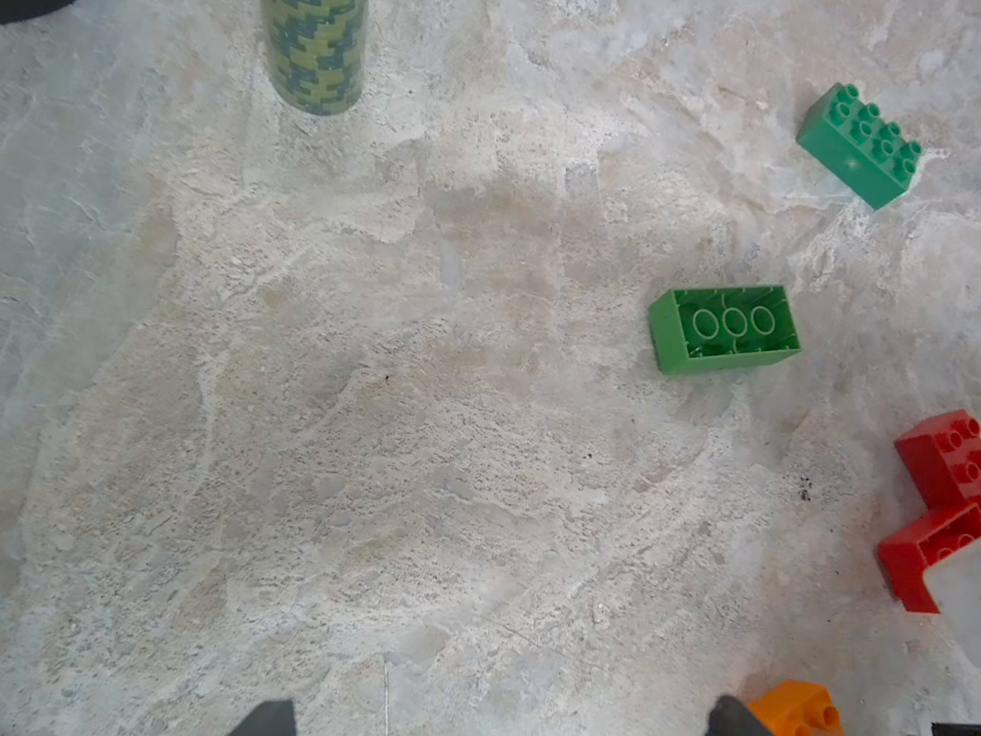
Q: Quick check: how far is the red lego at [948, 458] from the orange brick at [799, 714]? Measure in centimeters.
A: 14.1 cm
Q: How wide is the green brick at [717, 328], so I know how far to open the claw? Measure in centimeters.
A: 3.6 cm
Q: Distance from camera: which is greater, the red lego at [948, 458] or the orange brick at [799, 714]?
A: the red lego
